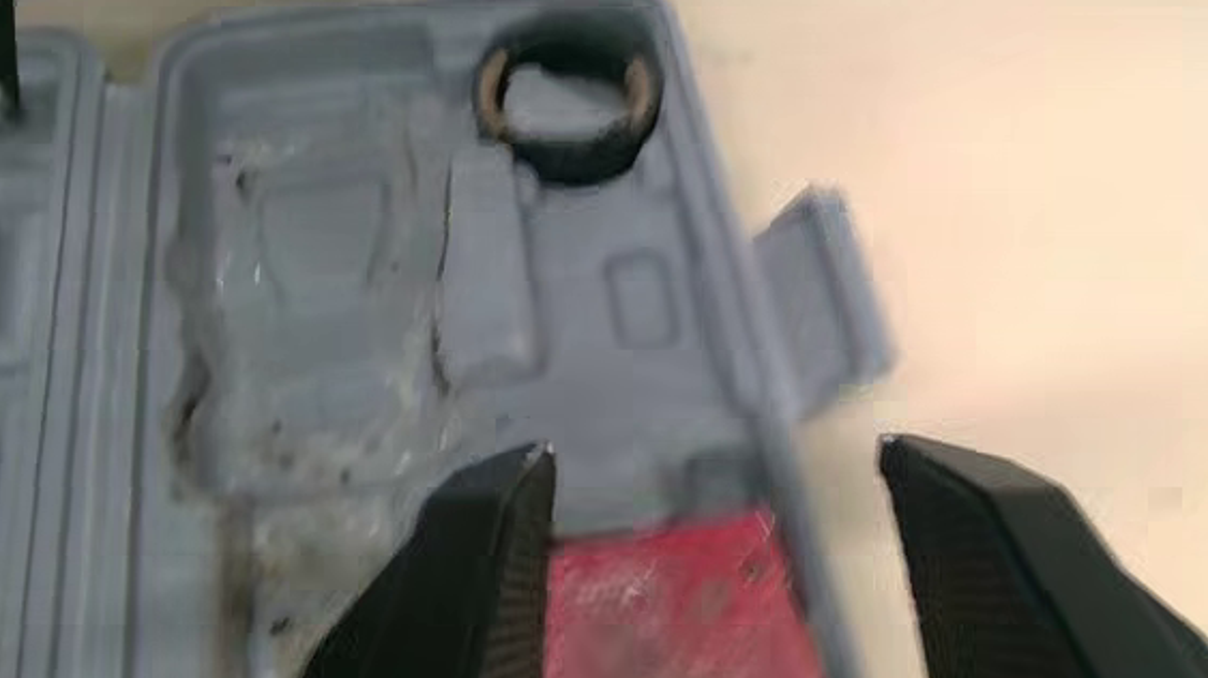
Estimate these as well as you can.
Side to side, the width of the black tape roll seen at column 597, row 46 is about 4.3 centimeters.
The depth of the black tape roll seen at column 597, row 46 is 20.1 centimeters.
